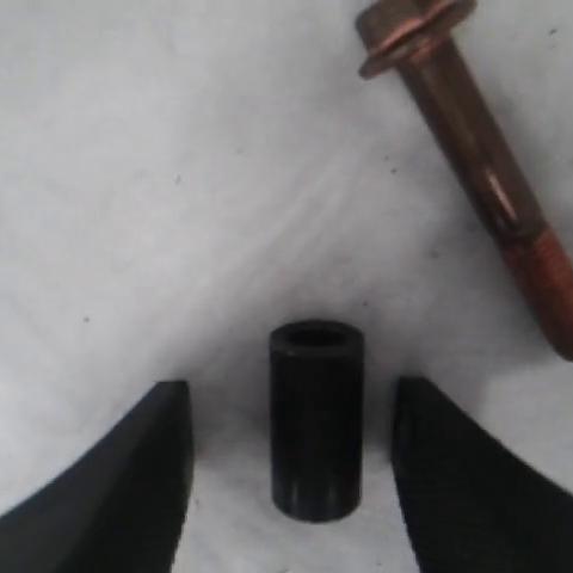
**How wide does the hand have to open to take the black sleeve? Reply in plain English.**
Best guess: 1.7 cm.

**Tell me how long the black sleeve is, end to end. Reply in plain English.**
3.8 cm or so.

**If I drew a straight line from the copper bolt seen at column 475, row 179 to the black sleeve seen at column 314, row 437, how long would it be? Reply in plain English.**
About 5.4 cm, straight-line.

